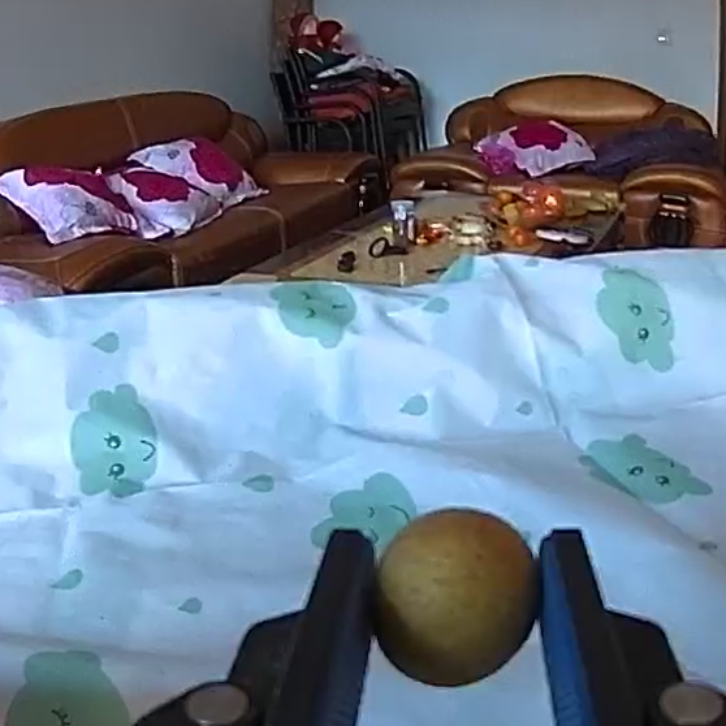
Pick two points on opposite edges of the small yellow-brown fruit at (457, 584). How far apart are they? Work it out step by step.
Real size ≈ 2.6 cm
Opposite edges: (452, 689), (462, 509)
Size in pixels = √((462 - 452)² + (689 - 509)²) = 180 px
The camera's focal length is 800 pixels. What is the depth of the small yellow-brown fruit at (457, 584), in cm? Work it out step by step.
Distance from the camera = focal length × real size / size in pixels = 800 × 2.6 / 180 = 11.6 cm
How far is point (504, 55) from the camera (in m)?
4.282
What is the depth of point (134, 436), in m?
0.353
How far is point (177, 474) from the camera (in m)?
0.347
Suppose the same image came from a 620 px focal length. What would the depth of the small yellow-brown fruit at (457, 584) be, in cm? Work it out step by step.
Distance from the camera = focal length × real size / size in pixels = 620 × 2.6 / 180 = 9.0 cm
